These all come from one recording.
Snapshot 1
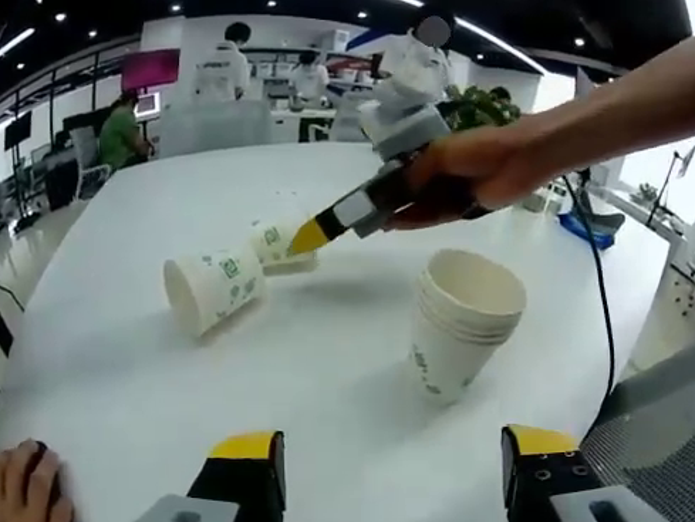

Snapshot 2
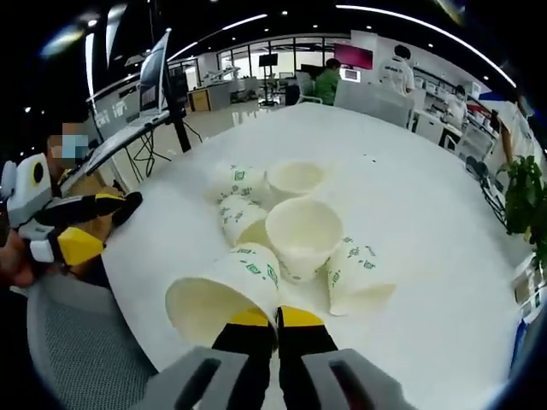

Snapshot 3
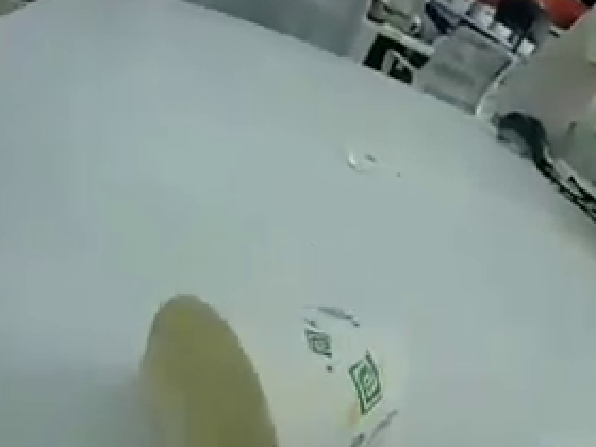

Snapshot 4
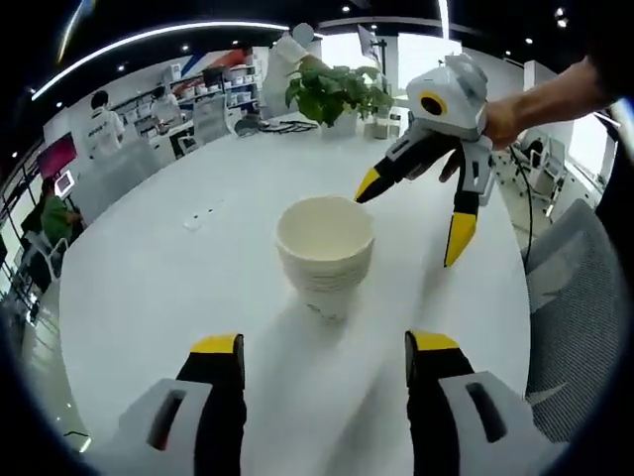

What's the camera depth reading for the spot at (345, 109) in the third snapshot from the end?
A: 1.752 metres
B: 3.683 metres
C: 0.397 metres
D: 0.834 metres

D: 0.834 metres

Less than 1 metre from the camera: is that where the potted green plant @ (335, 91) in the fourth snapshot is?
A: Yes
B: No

A: Yes

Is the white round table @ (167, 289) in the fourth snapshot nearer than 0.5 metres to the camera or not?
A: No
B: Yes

B: Yes

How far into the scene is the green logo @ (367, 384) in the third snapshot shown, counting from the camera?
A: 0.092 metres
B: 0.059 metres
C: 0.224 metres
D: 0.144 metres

D: 0.144 metres

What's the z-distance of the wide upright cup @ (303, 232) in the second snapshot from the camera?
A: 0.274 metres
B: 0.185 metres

B: 0.185 metres

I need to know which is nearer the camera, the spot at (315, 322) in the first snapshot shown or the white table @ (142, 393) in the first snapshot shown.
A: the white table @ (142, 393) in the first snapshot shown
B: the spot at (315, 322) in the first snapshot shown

A: the white table @ (142, 393) in the first snapshot shown

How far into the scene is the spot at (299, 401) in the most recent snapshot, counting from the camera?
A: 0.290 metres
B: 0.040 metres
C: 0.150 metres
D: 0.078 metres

C: 0.150 metres

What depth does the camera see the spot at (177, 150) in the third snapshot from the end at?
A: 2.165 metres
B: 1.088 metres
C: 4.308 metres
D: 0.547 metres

A: 2.165 metres

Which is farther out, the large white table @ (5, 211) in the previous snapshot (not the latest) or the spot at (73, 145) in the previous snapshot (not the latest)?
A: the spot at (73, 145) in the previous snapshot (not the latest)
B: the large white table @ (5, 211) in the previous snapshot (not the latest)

A: the spot at (73, 145) in the previous snapshot (not the latest)

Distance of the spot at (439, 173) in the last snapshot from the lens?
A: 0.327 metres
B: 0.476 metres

B: 0.476 metres

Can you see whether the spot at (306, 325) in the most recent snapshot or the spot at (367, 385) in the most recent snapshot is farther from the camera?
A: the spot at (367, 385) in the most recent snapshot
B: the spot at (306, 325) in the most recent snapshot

B: the spot at (306, 325) in the most recent snapshot

